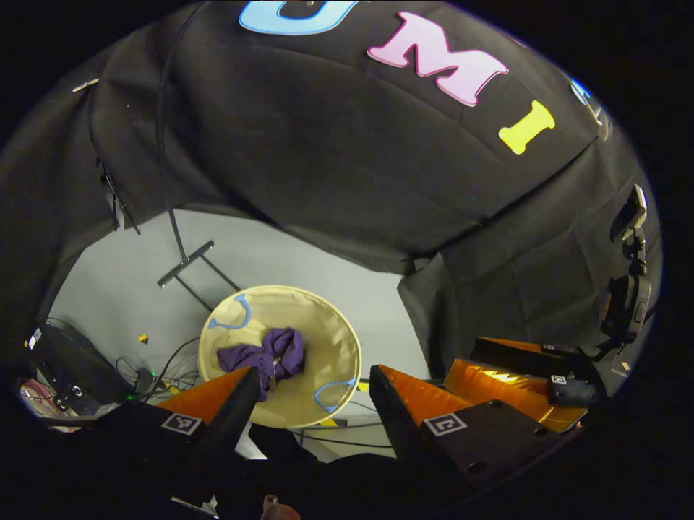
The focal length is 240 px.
| point (176, 366) camera depth | 50.0 centimetres |
| line length point (504, 258) to the purple garment near (265, 354) | 88.3 centimetres |
| greater camera distance (point (366, 401), point (387, 105)) | point (366, 401) |
| depth to the purple garment near (265, 354) | 53.4 centimetres |
| point (177, 264) depth from viewpoint | 69.6 centimetres |
| range to point (390, 339) | 84.4 centimetres |
| point (247, 171) depth (from camera) | 64.2 centimetres |
| distance camera to point (504, 258) | 72.9 centimetres |
